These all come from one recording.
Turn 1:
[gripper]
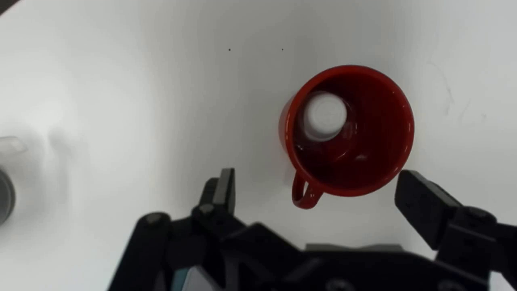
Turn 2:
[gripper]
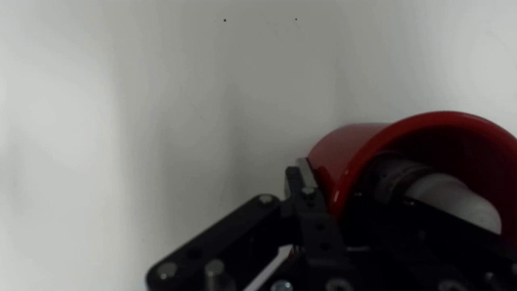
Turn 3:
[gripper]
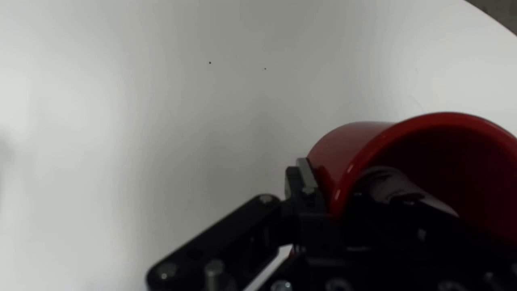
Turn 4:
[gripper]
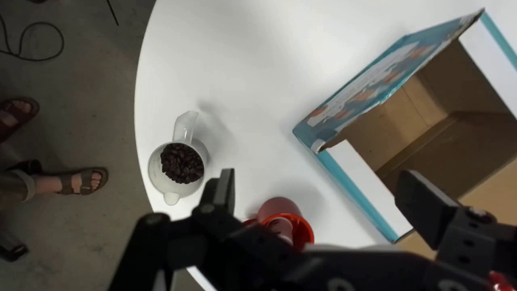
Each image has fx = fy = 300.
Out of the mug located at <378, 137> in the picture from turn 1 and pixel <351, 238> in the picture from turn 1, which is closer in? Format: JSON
{"result": "mug located at <378, 137> in the picture from turn 1"}
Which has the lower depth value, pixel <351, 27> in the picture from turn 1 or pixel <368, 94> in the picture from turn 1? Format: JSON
{"result": "pixel <368, 94> in the picture from turn 1"}
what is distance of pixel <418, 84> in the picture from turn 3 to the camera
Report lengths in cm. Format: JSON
{"result_cm": 28.2}
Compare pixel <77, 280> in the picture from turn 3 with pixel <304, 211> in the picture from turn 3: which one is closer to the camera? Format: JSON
{"result": "pixel <304, 211> in the picture from turn 3"}
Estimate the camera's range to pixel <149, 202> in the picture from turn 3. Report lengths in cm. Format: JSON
{"result_cm": 24.9}
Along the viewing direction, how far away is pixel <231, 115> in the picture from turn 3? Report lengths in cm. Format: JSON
{"result_cm": 26.1}
